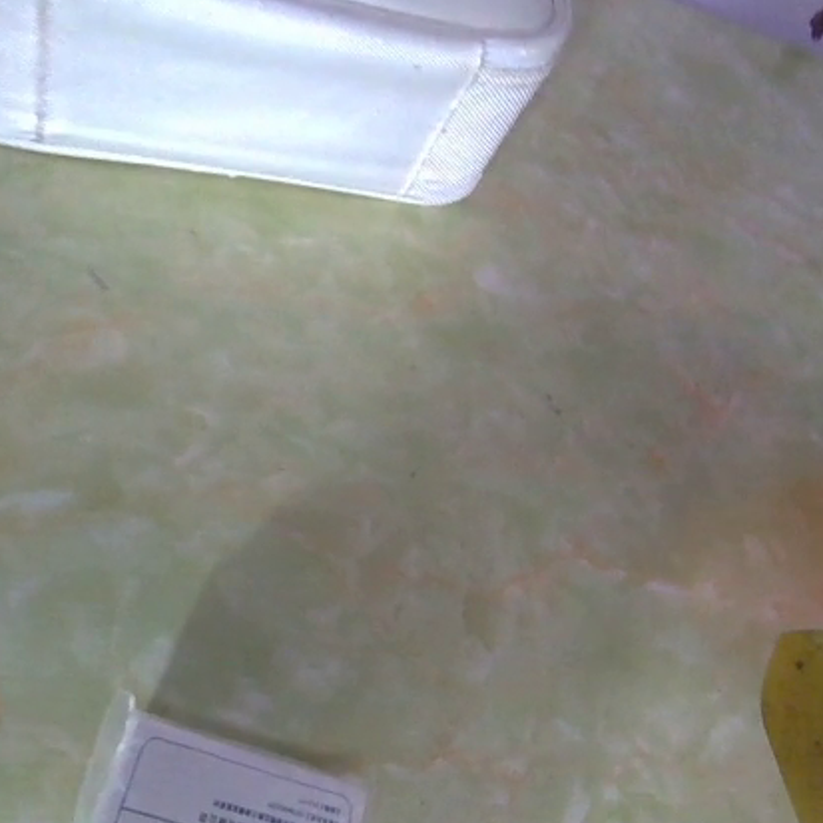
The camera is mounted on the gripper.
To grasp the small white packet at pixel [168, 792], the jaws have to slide left.
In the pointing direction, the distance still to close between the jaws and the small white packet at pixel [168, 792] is 0.050 m.
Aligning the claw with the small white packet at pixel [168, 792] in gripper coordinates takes 0.052 m to the left and 0.114 m down.
